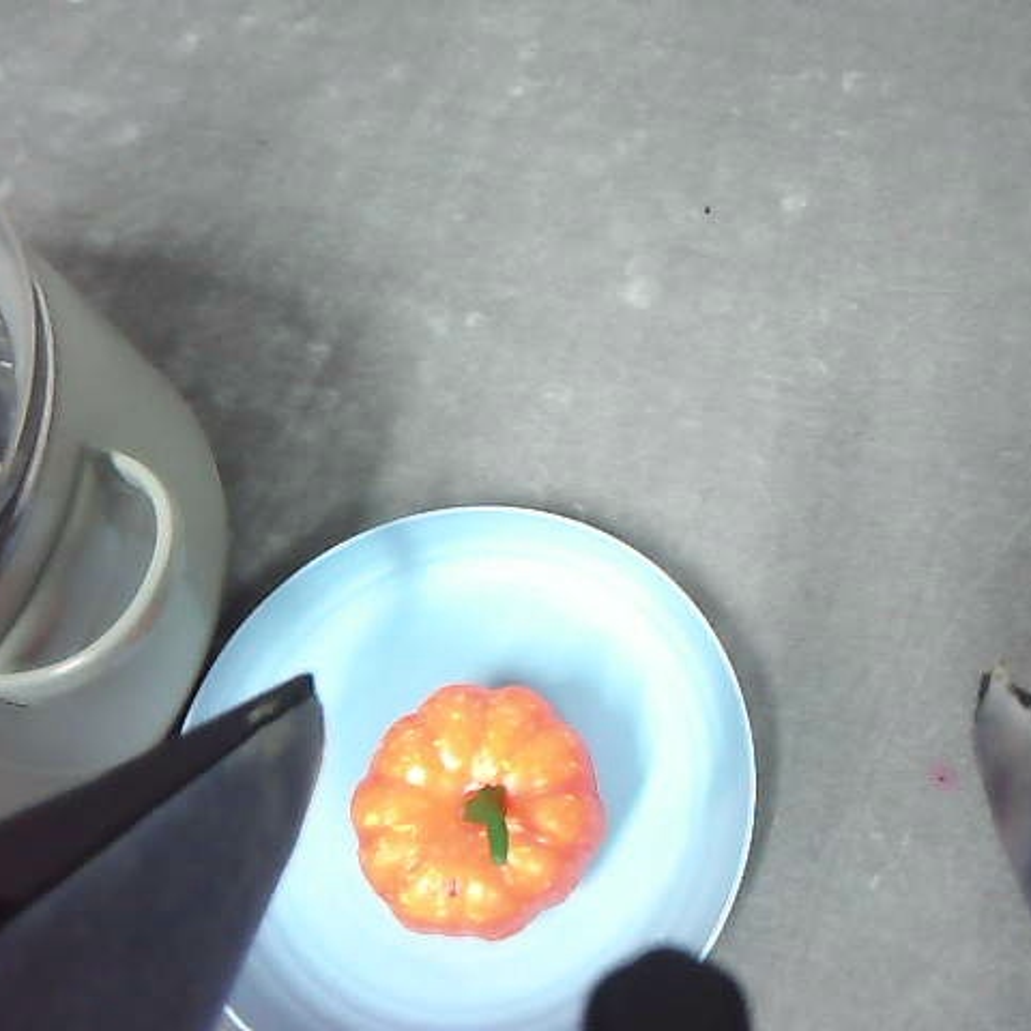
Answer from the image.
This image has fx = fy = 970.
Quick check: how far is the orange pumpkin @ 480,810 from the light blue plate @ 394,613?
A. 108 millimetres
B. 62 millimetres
A
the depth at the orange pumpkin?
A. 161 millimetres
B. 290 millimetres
B
